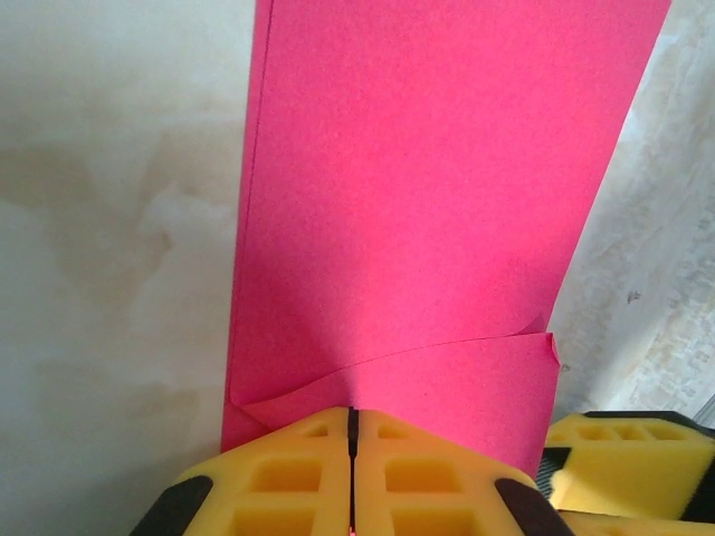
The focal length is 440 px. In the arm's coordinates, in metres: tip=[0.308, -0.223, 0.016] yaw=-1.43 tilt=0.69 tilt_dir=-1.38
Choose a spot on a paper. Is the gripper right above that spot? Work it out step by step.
Paper: pixel (430, 140)
Spot straight below the gripper: (345, 424)
Gap right in the image ≈ 0.017 m
Gap up in the image ≈ 0.059 m
Image right, in the arm's axes = (cos(yaw), sin(yaw)) = (cos(-1.43), sin(-1.43)) = (0.140, -0.990)
Image up, in the arm's axes = (-sin(yaw), cos(yaw)) = (0.990, 0.140)
Move = gap right * image right + gap up * image up = 0.017 * (0.140, -0.990) + 0.059 * (0.990, 0.140) = (0.061, -0.009) m
Goal = tip + move = (0.308, -0.223) + (0.061, -0.009) = (0.369, -0.232) m
Distance to move = sqrt(0.061^2 + (-0.009)^2) = 0.062 m
Lined up (within 0.02 m)? 0.062 >= 0.02, so no
